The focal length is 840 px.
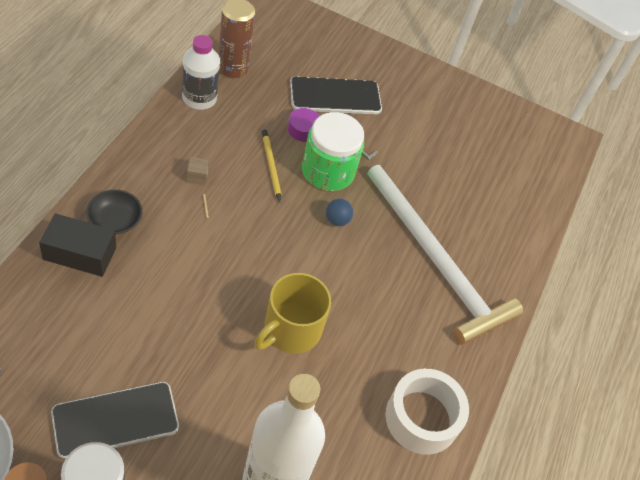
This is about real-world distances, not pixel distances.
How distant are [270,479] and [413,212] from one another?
529 mm

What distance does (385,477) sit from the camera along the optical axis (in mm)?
1082

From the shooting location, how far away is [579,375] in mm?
1992

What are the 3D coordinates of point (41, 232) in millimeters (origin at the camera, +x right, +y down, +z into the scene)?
(-399, -11, 1208)

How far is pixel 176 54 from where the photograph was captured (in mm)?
2381

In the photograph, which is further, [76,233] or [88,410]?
[76,233]

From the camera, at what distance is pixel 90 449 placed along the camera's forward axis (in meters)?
0.921

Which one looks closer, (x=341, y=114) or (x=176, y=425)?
(x=176, y=425)

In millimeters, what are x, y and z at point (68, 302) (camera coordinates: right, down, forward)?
(-344, 85, 1152)

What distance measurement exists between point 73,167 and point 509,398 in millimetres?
1194

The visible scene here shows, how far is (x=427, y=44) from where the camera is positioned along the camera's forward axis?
2.570 m

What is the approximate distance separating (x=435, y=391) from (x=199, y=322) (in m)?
0.337

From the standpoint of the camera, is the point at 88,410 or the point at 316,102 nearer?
the point at 88,410

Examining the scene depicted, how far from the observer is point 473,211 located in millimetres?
1355

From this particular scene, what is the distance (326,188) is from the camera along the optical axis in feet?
4.333

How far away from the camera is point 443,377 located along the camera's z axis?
1.122 m

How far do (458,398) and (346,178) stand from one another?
1.285 ft
